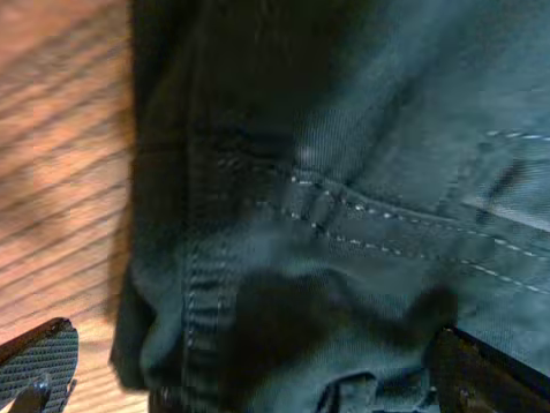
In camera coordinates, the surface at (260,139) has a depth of 3.7 inches.
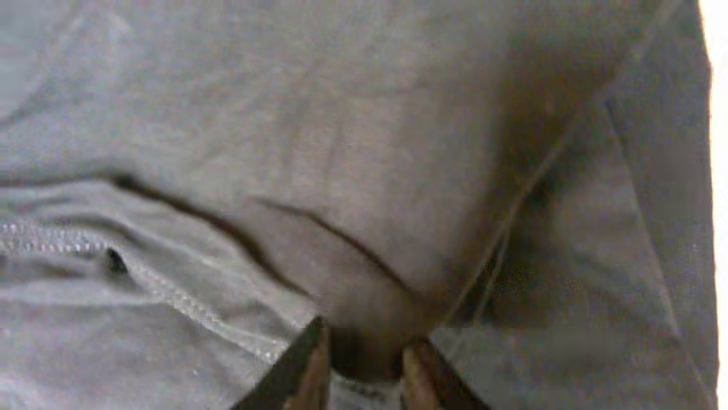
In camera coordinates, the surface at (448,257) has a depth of 4.1 inches.
